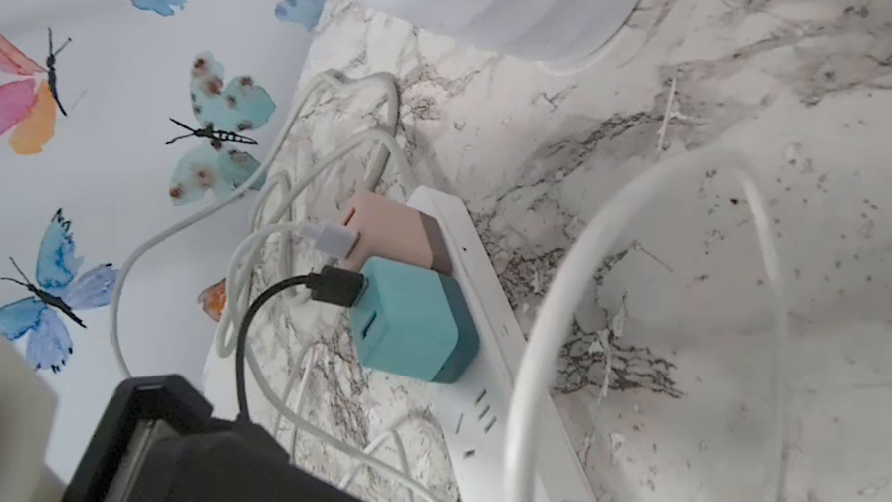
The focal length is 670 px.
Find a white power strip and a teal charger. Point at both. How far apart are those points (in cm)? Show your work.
White power strip: pixel (471, 402), depth ≈ 27.1 cm
Teal charger: pixel (411, 319), depth ≈ 26.3 cm
Gap across the image ≈ 4.0 cm
Depth gap = 27.1 - 26.3 = 0.8 cm
Straight-line distance = √(gap across the image² + depth gap²) = √(4.0² + 0.8²) = 4.1 cm
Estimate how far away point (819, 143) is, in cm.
21.5
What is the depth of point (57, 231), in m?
0.640
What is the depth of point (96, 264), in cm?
66.0
